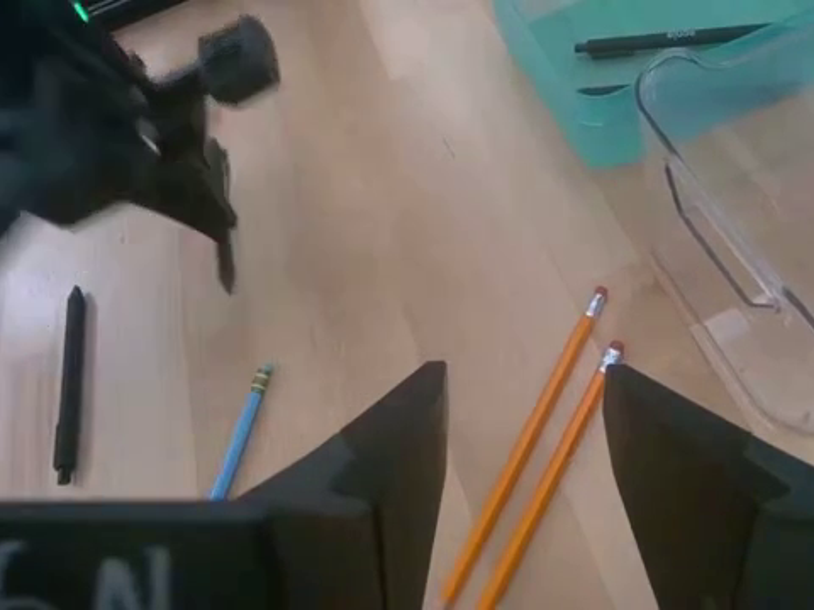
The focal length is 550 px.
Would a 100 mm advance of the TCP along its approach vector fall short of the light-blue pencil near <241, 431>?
Yes.
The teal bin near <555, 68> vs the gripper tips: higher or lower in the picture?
In the picture, the teal bin near <555, 68> appears higher than the gripper tips.
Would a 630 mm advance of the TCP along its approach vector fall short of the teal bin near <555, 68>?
No.
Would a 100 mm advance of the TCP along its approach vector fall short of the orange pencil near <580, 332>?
Yes.
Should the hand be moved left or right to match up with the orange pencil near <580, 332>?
Right, as far as I can tell.
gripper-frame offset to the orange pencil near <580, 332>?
Go 44 mm right, 62 mm down and 176 mm forward.
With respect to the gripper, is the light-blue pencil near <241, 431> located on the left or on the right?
I'm going with left.
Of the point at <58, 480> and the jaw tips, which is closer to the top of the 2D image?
The jaw tips are closer to the top edge than the point at <58, 480>.
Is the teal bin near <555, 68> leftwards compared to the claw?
No.
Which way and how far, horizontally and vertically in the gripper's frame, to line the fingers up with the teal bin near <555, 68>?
Aligning the claw with the teal bin near <555, 68> in the gripper's frame takes 35 mm right and 74 mm up.
